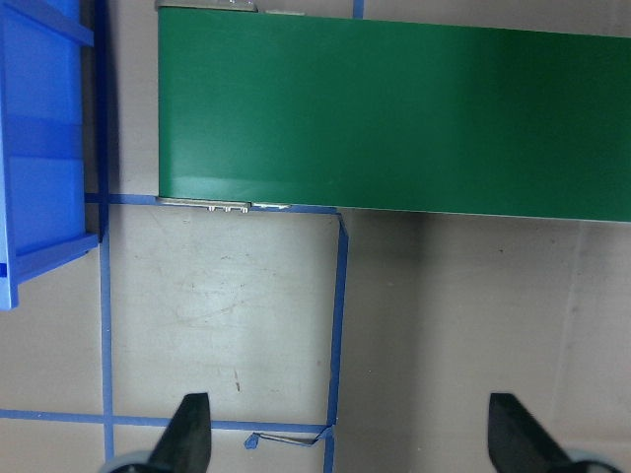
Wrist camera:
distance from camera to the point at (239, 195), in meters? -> Depth: 0.385 meters.
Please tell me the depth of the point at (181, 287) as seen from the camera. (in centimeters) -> Close to 47.0 centimeters.
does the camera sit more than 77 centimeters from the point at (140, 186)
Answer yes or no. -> no
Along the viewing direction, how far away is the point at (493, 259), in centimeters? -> Close to 46.8 centimeters.
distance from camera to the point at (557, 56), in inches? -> 14.6 inches, roughly.
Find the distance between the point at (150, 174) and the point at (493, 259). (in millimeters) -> About 355 millimeters.
